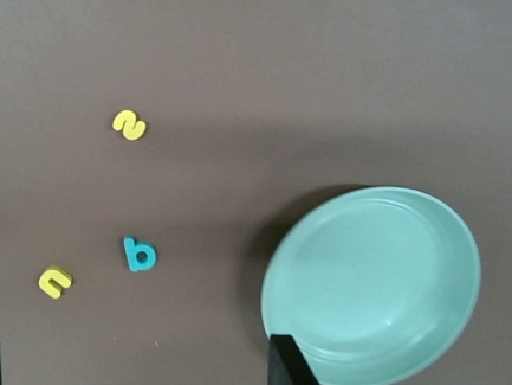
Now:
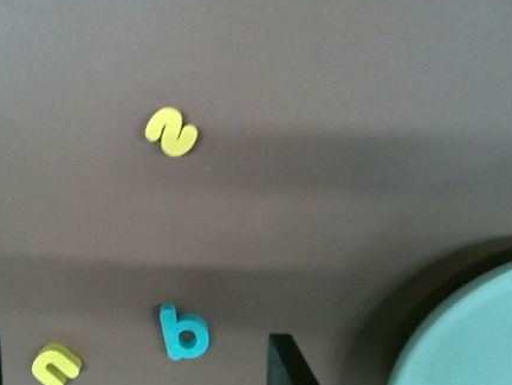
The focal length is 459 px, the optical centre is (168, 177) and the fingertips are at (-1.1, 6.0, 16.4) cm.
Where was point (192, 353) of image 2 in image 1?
[145, 266]
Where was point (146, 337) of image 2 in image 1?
[114, 257]
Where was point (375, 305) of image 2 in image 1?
[258, 230]
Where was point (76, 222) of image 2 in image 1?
[67, 183]
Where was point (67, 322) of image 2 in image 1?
[61, 251]
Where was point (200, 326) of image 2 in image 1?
[149, 248]
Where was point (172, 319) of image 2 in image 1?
[131, 244]
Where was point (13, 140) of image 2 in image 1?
[25, 131]
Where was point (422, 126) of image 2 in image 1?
[285, 117]
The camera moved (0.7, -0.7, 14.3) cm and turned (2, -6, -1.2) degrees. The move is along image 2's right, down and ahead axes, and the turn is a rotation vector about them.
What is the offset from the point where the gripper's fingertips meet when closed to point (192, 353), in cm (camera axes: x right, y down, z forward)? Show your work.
Match in image 1: (145, 266)
Lens distortion: small
With the camera's turn undone = (145, 266) rotated by (-2, 6, 1.2) degrees = (191, 283)
Disparity in y = 283 - 353 = -70 px
Pixels from centre = 283 - 177 = 106 px
Depth = (focal length * move down - pixels from centre * move ahead) / disparity = (459 * (-0.7) - 106 * 14.3) / (-70) = (-321.3 - 1515.8) / (-70) = -1837.1 / (-70) = 26.2 cm
Right of the camera = (x - centre x) * depth / focal length = (192 - 168) * 26.2 / 459 = 1.4 cm
Down from the camera = (y - centre y) * depth / focal length = (353 - 177) * 26.2 / 459 = 10.0 cm
From the fingertips = (right, down, depth) - fingertips = (1.4, 10.0, 26.2) - (-1.1, 6.0, 16.4) = (2.5, 4.0, 9.8) cm
If I closed now, would that point be between the fingertips? no
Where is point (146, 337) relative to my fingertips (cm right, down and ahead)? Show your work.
Match in image 1: (114, 257)
Lens distortion: small
With the camera's turn undone = (114, 257) rotated by (-2, 6, 1.2) degrees = (160, 272)
Disparity in y = 272 - 337 = -65 px
Pixels from centre = 272 - 177 = 95 px
Depth = (focal length * move down - pixels from centre * move ahead) / disparity = (459 * (-0.7) - 95 * 14.3) / (-65) = (-321.3 - 1358.5) / (-65) = -1679.8 / (-65) = 25.8 cm
Right of the camera = (x - centre x) * depth / focal length = (146 - 168) * 25.8 / 459 = -1.2 cm
Down from the camera = (y - centre y) * depth / focal length = (337 - 177) * 25.8 / 459 = 9.0 cm
From the fingertips = (right, down, depth) - fingertips = (-1.2, 9.0, 25.8) - (-1.1, 6.0, 16.4) = (-0.1, 3.0, 9.4) cm
If I closed now, would that point be between the fingertips? no
